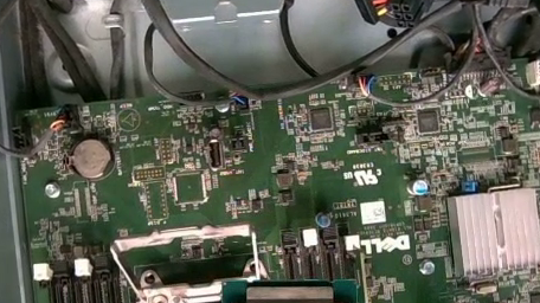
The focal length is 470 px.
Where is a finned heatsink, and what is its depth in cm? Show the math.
Position in the image: (494, 225)
Edges: (451, 238), (539, 227)
Size in the image = sqrt((539 - 451)**2 + (238 - 227)**2) = 89 px
Physical size ~ 4.7 cm
Distance = focal length * physical size / size in the image = 470 * 4.7 / 89 = 24.8 cm
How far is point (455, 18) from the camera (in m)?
0.25
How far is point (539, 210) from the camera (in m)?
0.26
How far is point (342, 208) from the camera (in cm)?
25.2
